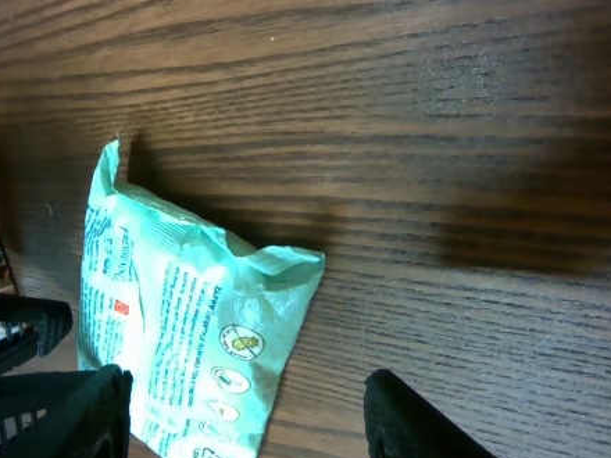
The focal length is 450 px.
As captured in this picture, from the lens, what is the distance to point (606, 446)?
11.5 cm

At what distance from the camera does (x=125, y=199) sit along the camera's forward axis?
0.405ft

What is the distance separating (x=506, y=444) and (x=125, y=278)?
0.117 metres

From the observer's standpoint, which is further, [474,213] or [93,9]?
[93,9]

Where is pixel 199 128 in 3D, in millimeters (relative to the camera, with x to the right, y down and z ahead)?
(-31, -30, 130)

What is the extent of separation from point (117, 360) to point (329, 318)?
0.076 m

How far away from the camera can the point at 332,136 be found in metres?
0.114

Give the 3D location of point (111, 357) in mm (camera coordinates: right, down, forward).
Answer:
(-68, 45, 152)

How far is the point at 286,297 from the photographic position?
11.5 centimetres

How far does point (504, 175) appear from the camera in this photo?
3.99 inches

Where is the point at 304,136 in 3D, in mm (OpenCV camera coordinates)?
(0, -24, 117)

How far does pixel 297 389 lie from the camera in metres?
0.154

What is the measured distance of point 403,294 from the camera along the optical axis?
0.123 m

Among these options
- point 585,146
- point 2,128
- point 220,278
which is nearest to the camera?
point 585,146

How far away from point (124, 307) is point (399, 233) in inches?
3.43

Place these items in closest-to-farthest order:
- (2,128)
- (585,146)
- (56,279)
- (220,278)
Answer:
(585,146) < (220,278) < (2,128) < (56,279)

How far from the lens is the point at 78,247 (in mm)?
179

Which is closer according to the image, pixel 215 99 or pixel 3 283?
pixel 215 99

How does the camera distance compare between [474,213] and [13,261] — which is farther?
[13,261]

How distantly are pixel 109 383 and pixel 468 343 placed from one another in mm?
88

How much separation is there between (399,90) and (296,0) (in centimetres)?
3.2

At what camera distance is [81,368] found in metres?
0.168

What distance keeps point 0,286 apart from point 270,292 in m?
0.174
